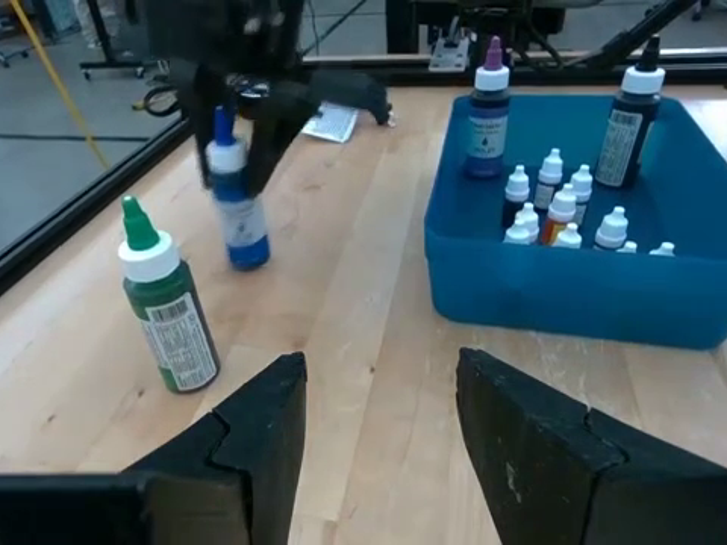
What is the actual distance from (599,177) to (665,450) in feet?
1.496

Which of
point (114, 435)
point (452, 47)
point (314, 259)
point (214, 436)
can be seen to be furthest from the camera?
point (452, 47)

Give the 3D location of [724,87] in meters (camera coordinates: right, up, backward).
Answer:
(0.467, 0.241, -0.664)

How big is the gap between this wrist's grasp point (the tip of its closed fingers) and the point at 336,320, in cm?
23.3

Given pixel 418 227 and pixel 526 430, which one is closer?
pixel 526 430

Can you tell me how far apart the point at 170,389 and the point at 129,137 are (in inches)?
100.88

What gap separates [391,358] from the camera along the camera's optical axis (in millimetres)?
313

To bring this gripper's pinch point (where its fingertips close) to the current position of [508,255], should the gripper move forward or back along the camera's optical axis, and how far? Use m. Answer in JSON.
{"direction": "forward", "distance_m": 0.175}

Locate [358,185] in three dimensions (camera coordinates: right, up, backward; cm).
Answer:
(-0.6, 8.8, -49.7)

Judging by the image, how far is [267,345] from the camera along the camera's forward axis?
1.066ft

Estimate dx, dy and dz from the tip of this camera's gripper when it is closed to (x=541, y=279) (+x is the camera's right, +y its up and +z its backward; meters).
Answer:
(0.100, 0.016, -0.182)

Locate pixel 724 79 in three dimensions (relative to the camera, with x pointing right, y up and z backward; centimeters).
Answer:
(46.6, 25.0, -66.3)

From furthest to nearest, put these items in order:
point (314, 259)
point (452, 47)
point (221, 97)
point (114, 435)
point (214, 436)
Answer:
1. point (452, 47)
2. point (314, 259)
3. point (221, 97)
4. point (114, 435)
5. point (214, 436)

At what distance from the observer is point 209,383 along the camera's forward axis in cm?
30.0

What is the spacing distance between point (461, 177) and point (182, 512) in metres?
0.477

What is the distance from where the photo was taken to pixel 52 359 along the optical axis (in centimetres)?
31.8

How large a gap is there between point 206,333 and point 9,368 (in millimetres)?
150

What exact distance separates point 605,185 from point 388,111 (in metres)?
0.268

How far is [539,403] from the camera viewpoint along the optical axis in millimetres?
79

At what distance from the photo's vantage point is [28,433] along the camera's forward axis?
27.2 centimetres

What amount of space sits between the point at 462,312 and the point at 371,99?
147mm

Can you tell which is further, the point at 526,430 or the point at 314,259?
the point at 314,259

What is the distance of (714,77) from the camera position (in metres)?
0.664

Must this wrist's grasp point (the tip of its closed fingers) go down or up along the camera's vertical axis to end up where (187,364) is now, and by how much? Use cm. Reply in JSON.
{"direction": "down", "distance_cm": 3.2}

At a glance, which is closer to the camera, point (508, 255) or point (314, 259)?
point (508, 255)

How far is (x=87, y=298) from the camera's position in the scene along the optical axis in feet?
1.203

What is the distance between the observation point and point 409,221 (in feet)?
1.437
